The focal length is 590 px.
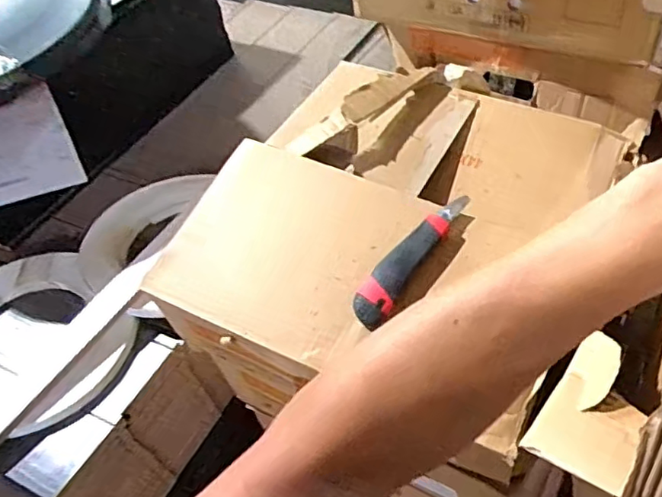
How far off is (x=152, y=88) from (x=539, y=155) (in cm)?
81.1

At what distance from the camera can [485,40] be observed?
2.858 ft

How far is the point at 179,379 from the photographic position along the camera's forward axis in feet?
3.045

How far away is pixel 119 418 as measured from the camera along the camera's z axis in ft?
2.946

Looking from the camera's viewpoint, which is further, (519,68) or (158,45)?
(158,45)

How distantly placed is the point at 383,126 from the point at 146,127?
62.4cm

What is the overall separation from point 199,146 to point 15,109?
0.385 meters

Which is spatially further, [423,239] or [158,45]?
[158,45]

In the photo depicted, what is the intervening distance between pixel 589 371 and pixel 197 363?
61.7cm

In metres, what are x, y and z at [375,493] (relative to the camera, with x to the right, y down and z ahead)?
(0.024, 0.129, 0.306)

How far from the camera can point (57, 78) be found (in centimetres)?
97.7

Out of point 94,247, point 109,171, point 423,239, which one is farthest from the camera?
point 109,171

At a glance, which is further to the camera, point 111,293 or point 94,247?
point 94,247

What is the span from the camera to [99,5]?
1054 millimetres

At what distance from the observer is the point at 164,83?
130.0cm

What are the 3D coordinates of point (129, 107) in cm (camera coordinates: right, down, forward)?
(-37.6, -26.7, 118.5)

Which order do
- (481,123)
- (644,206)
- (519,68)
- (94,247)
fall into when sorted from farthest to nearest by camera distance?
(94,247) > (519,68) > (481,123) > (644,206)

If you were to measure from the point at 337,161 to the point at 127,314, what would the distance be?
0.424 meters

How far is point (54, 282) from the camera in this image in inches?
41.94

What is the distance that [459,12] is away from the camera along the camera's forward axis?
86.5 centimetres

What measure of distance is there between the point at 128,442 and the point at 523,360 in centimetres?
76.3

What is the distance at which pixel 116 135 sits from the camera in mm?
1167

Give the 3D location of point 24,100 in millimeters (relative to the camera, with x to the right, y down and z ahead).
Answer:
(-514, -252, 1086)
